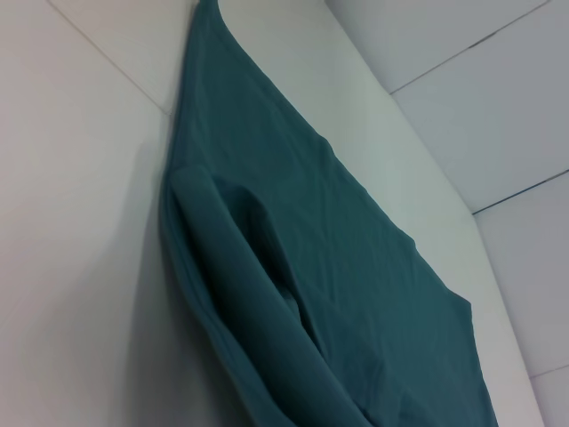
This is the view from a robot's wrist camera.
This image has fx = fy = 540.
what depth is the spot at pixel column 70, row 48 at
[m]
0.281 meters
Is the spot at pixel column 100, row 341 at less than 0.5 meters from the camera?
yes
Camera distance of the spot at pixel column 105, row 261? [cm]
23.6 centimeters
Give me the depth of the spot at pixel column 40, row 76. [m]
0.253 meters
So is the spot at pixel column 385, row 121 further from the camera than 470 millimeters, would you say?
yes
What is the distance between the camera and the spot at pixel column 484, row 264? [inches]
41.9 inches
